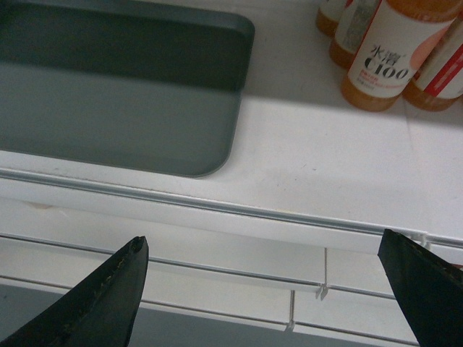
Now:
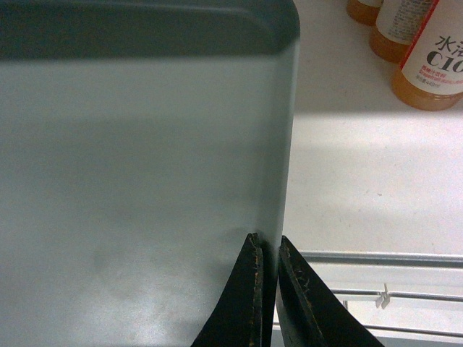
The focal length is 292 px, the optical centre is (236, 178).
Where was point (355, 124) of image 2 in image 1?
[304, 113]
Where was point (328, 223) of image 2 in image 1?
[267, 186]
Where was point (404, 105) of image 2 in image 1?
[347, 103]
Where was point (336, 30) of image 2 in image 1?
[304, 37]
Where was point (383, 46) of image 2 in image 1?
[338, 54]
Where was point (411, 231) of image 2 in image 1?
[334, 200]
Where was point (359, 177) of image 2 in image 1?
[299, 154]
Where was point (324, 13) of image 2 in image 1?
[296, 22]
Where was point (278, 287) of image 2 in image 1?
on the gripper
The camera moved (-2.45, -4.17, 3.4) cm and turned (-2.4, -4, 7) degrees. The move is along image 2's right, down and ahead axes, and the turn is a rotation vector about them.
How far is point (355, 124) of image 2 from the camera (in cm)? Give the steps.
Same point in image 1: (304, 113)
Lens distortion: small
With the camera's turn undone = (304, 113) rotated by (2.4, 4, -7) degrees = (317, 89)
Shift in x = 317 − 355 = -38 px
Pixels from centre = 317 − 236 = 81 px
Depth = (focal length × move right − pixels from centre × move ahead) / shift = (292 × (-2.45) − 81 × 3.4) / (-38) = (-715.4 − 275.4) / (-38) = -990.8 / (-38) = 26.1 cm
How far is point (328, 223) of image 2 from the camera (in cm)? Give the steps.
Same point in image 1: (267, 186)
Lens distortion: small
With the camera's turn undone = (267, 186) rotated by (2.4, 4, -7) degrees = (288, 169)
Shift in y = 169 − 223 = -54 px
Pixels from centre = 169 − 178 = -9 px
Depth = (focal length × move down − pixels from centre × move ahead) / shift = (292 × (-4.17) − (-9) × 3.4) / (-54) = (-1217.64 − (-30.6)) / (-54) = -1187.04 / (-54) = 22.0 cm
